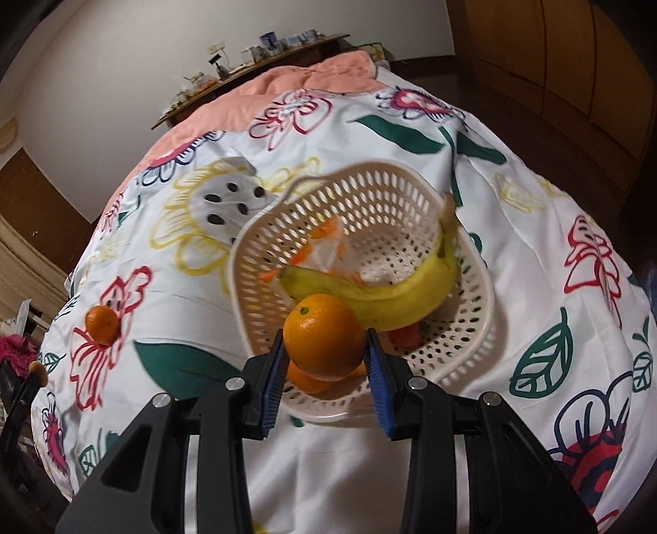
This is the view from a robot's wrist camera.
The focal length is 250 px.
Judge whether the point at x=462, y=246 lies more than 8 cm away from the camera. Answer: yes
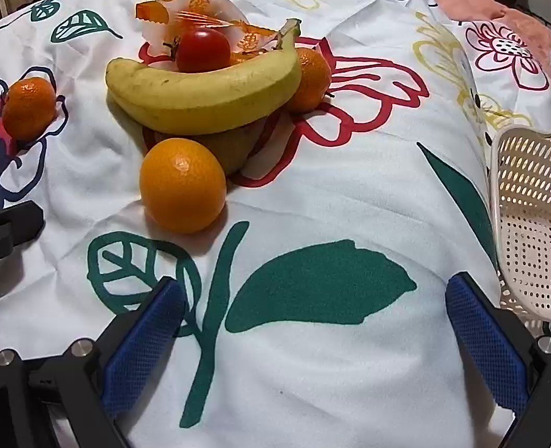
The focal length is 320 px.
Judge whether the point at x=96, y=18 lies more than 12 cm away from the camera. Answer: yes
